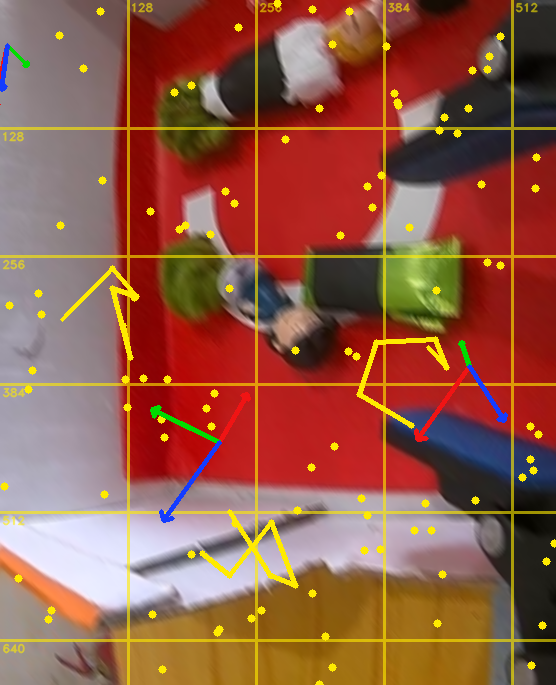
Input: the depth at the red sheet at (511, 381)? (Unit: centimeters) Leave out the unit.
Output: 14.4
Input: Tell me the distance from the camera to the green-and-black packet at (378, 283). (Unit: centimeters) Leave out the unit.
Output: 16.1
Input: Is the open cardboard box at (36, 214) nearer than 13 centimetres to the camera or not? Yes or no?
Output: no
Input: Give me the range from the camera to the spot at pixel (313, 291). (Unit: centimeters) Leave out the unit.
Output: 17.8
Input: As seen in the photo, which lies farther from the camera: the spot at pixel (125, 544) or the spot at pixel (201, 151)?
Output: spot at pixel (201, 151)
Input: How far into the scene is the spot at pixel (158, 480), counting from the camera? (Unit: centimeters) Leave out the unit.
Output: 22.9
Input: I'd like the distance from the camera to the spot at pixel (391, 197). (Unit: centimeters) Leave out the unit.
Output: 17.1
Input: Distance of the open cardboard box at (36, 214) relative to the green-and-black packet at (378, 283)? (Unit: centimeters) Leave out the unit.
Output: 15.0
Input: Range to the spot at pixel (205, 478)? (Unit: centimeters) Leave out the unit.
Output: 22.5
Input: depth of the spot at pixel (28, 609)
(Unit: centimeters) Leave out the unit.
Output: 98.0
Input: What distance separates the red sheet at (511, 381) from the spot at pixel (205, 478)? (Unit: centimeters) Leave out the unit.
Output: 14.0
